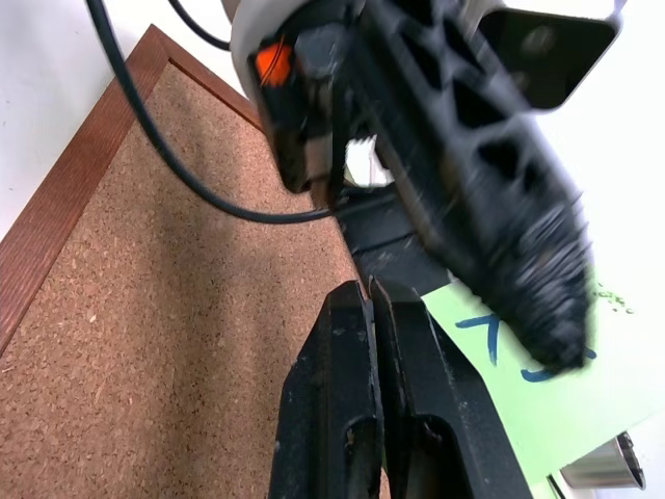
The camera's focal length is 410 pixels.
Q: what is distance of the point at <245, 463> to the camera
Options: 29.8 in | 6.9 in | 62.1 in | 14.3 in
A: 6.9 in
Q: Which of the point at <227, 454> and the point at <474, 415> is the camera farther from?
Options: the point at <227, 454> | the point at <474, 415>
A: the point at <227, 454>
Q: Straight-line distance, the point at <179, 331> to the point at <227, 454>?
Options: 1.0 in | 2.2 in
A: 2.2 in
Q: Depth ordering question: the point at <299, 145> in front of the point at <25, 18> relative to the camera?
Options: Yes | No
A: Yes
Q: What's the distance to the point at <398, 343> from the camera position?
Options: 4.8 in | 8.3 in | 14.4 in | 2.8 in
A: 2.8 in
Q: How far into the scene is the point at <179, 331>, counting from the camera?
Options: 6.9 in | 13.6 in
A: 6.9 in
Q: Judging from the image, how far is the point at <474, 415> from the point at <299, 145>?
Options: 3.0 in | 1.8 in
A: 3.0 in
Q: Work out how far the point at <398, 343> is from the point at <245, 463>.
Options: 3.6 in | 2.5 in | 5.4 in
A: 5.4 in
